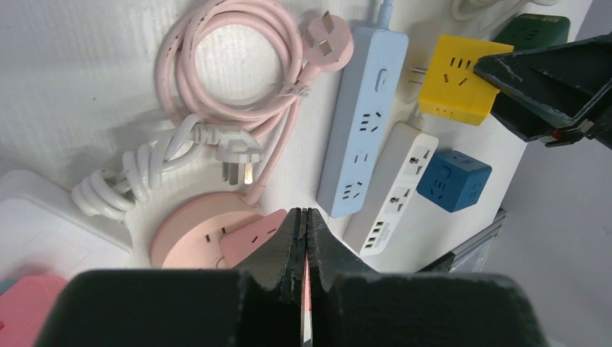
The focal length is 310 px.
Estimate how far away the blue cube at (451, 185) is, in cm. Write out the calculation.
Physical size ≈ 7.6 cm
Edges: (441, 206), (466, 155)
Apparent size = √((466 − 441)² + (206 − 155)²) = 57 px
Distance from the camera = focal length × physical size / apparent size = 310 × 7.6 / 57 = 41.3 cm
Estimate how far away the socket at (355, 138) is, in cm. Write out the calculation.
Physical size ≈ 17.1 cm
Edges: (337, 216), (383, 27)
Apparent size = √((383 − 337)² + (216 − 27)²) = 195 px
Distance from the camera = focal length × physical size / apparent size = 310 × 17.1 / 195 = 27.2 cm
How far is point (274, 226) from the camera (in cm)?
24.0
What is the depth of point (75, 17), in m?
0.155
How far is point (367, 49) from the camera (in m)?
0.236
